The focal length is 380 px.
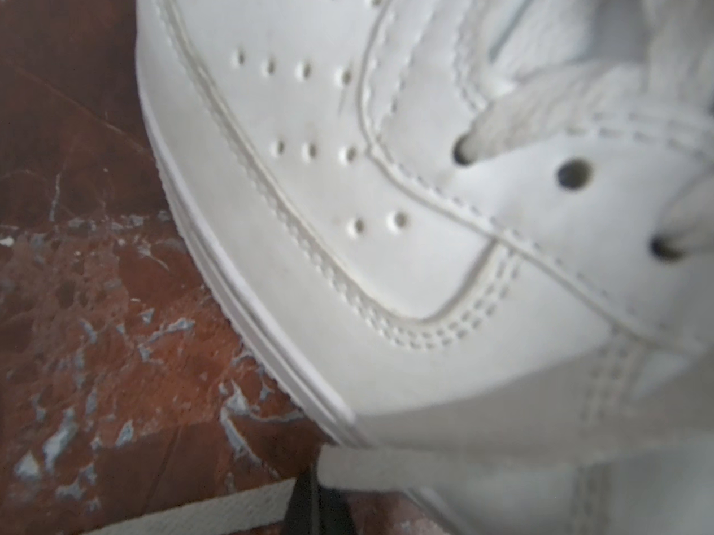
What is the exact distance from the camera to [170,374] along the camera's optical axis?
0.10m

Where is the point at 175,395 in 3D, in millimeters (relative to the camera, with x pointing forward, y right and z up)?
(99, -50, -33)

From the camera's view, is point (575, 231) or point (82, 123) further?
point (82, 123)

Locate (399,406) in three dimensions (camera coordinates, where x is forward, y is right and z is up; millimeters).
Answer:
(64, 7, -22)

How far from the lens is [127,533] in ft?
0.30

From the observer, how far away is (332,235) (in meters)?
0.07

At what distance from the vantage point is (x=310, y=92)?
0.07 m

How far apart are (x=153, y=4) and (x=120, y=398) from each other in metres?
0.09

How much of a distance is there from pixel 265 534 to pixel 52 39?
0.16 m

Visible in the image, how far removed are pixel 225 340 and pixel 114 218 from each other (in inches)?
1.90

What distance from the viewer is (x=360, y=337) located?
65mm

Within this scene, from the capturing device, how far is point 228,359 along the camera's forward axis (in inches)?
4.05

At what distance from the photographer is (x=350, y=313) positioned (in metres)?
0.07

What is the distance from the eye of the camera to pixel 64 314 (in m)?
0.10

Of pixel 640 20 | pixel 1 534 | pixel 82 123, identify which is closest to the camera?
pixel 640 20

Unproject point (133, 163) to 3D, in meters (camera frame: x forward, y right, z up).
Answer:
(0.111, -0.069, 0.030)

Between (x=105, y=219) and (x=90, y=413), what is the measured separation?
0.169ft

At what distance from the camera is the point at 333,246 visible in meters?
0.07

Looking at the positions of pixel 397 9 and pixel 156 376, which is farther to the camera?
pixel 156 376

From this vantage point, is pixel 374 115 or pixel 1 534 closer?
pixel 374 115

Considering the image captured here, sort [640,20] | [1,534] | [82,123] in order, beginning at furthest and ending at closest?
[82,123], [1,534], [640,20]

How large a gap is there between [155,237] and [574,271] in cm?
10.4

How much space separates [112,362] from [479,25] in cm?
11.0
